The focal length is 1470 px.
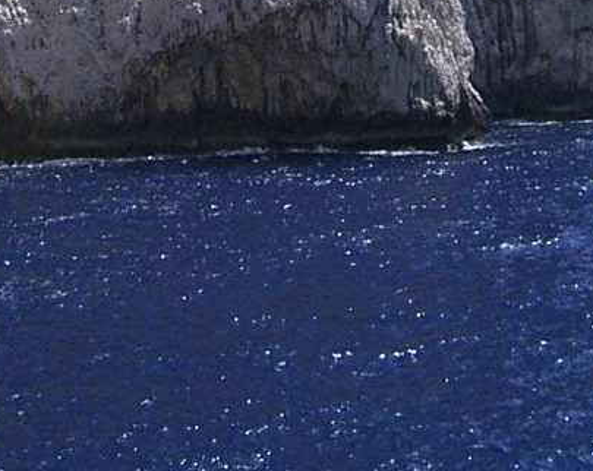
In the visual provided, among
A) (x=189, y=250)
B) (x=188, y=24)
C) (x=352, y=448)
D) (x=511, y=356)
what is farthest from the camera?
(x=188, y=24)

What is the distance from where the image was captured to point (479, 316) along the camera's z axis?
4391 centimetres

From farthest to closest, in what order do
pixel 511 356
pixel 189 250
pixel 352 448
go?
pixel 189 250 → pixel 511 356 → pixel 352 448

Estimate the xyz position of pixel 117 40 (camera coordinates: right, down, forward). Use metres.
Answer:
(-9.32, -10.23, 77.78)

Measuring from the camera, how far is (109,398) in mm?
36395

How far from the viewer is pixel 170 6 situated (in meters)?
76.9

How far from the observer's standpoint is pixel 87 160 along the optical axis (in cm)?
7875

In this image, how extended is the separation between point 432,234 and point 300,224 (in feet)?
17.8

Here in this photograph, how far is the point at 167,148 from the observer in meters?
80.0

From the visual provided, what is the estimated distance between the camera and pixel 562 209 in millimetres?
61356

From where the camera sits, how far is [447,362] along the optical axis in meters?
39.2

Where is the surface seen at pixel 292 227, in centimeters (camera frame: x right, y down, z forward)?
(-16, -31, 5744)

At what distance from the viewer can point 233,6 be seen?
76674 mm

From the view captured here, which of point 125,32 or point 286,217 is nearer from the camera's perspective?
point 286,217

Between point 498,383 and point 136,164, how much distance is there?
42145mm

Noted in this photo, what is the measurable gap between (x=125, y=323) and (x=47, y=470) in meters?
12.7

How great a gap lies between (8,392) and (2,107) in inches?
1740

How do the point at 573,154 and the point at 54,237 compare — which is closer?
the point at 54,237

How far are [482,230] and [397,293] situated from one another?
10836 mm

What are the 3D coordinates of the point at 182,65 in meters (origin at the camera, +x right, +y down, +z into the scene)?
(-6.03, -9.03, 78.50)

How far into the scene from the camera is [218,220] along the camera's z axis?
59530 mm

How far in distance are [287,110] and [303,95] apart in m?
1.26

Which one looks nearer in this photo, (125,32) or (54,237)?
(54,237)
